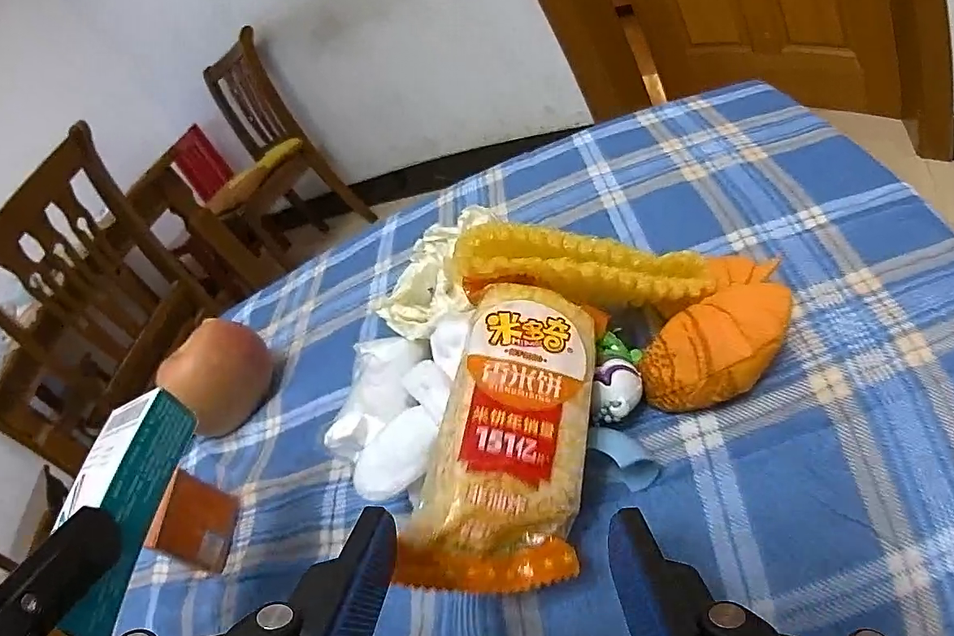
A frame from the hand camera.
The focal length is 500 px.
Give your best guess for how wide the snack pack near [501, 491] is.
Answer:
about 40 mm
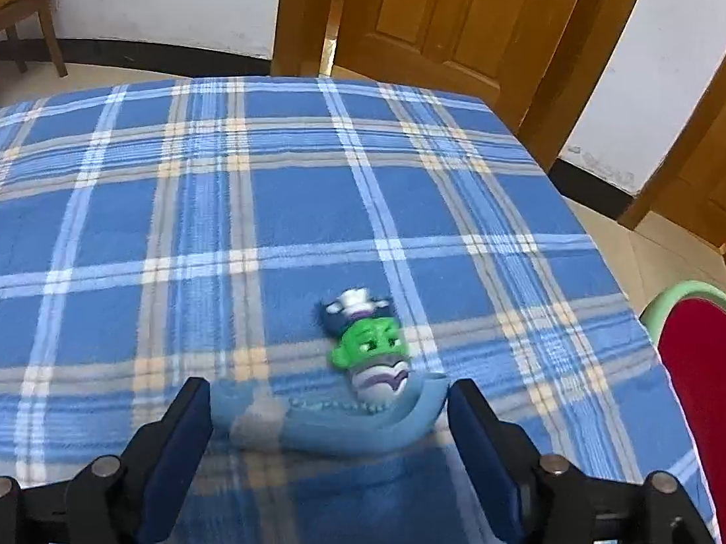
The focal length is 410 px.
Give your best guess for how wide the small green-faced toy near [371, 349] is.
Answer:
about 27 mm
